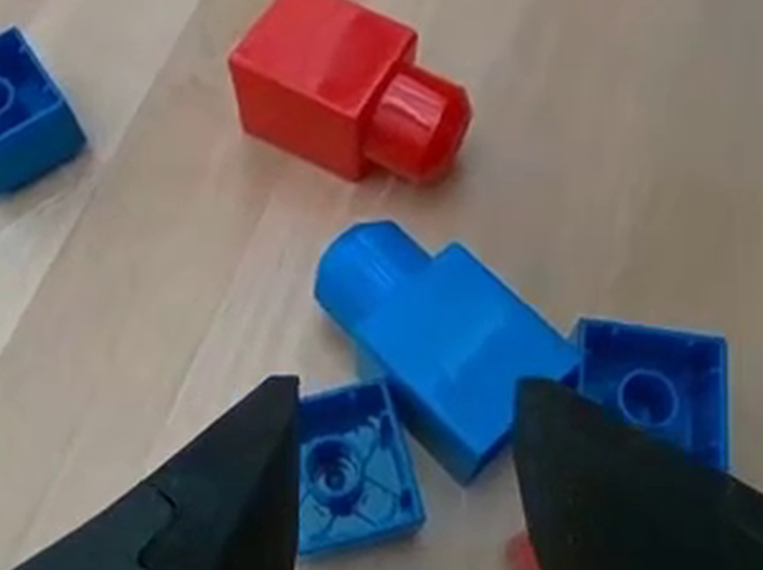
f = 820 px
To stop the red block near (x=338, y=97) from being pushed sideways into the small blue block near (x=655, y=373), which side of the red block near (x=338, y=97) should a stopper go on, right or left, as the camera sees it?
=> Right.
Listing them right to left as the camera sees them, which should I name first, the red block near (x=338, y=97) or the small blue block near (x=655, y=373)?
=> The small blue block.
